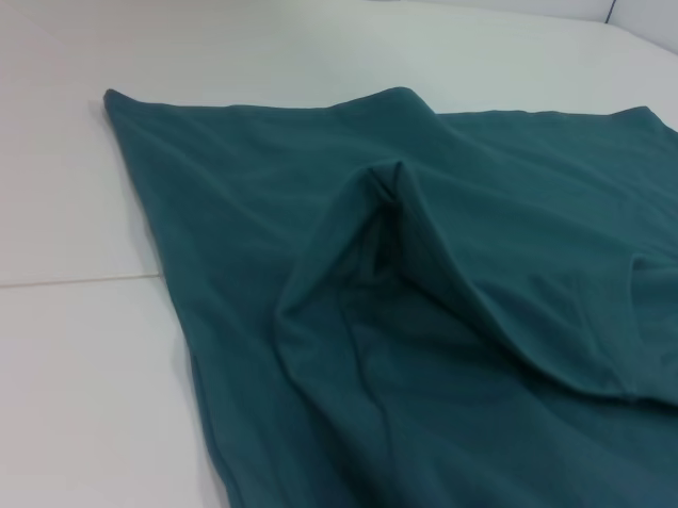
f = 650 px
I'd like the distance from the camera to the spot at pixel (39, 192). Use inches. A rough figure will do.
14 in

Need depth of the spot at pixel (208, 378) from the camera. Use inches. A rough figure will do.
10 in

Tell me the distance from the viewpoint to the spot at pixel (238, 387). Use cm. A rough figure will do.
26 cm

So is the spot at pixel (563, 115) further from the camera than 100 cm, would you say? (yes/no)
No

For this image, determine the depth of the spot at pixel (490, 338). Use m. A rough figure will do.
0.31 m

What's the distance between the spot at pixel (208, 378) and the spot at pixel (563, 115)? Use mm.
471 mm

